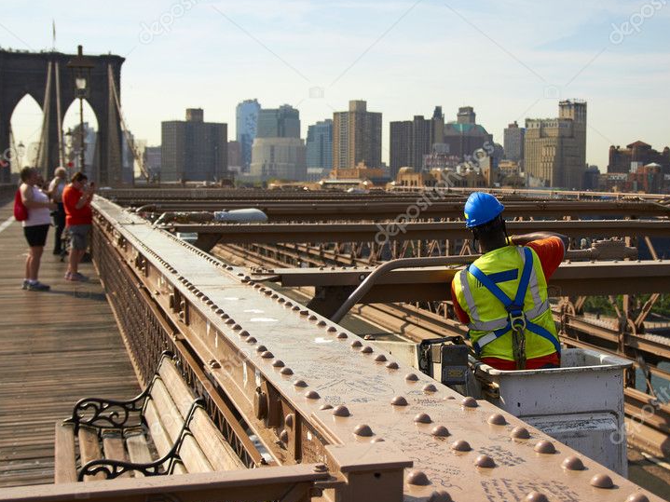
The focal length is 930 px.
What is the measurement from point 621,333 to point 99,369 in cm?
834

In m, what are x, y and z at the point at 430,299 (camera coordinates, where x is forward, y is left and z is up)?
(5.99, -0.62, -0.31)

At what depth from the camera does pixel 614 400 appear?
12.1 feet

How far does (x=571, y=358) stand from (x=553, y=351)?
0.28 metres

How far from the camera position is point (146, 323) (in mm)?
7913

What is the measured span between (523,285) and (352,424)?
2.27m

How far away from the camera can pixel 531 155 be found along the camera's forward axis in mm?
57941

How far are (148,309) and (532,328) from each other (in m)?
4.02

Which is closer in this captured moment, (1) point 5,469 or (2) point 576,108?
(1) point 5,469

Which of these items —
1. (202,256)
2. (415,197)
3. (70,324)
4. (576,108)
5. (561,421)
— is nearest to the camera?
(561,421)

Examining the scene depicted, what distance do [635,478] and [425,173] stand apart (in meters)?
46.6

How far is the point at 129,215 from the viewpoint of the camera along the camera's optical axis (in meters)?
12.4

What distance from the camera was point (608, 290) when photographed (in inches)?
244

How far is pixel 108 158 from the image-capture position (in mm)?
74498

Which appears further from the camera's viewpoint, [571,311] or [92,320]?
[571,311]

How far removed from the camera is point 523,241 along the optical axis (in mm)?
5154

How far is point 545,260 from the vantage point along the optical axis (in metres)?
4.96

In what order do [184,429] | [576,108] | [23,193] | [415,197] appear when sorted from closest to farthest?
[184,429] → [23,193] → [415,197] → [576,108]

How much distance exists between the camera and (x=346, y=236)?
33.2 ft

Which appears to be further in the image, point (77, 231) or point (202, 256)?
point (77, 231)

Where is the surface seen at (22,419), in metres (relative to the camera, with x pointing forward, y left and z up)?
(6.74, 2.21, -1.20)

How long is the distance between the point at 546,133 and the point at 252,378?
2278 inches

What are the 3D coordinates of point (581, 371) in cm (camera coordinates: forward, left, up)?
(360, -96, -47)
